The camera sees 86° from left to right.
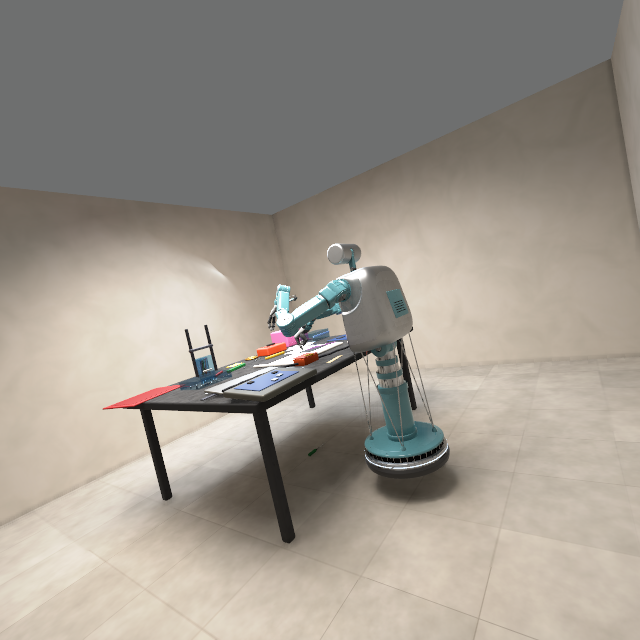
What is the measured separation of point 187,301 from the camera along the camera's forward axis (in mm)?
4008

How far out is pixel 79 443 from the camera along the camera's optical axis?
2.992m

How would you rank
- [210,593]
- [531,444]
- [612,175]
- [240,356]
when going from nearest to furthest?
[210,593] < [531,444] < [612,175] < [240,356]

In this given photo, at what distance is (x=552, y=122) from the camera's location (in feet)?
10.498

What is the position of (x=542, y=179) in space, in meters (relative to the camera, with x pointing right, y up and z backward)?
(2.155, 1.361, -3.317)

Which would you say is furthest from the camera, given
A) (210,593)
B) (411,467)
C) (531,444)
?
(531,444)

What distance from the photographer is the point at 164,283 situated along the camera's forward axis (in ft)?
12.516

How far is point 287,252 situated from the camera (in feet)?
17.457

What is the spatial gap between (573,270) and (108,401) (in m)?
4.599

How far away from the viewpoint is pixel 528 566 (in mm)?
1267

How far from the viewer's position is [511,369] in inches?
140.17

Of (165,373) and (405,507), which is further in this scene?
(165,373)

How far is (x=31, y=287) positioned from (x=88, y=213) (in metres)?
0.886

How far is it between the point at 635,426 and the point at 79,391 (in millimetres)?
4130

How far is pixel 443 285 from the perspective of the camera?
4.034 metres

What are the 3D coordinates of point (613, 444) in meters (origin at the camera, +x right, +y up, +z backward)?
(1.624, -0.689, -1.896)

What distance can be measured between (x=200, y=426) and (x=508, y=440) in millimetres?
3132

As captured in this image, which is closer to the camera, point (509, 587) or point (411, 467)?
point (509, 587)

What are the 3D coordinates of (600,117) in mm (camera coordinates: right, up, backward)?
(2460, 1776, -3005)

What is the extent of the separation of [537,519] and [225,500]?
1.736 metres

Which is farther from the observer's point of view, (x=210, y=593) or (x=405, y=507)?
(x=405, y=507)

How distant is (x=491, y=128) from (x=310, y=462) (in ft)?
11.916

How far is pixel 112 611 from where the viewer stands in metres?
1.489
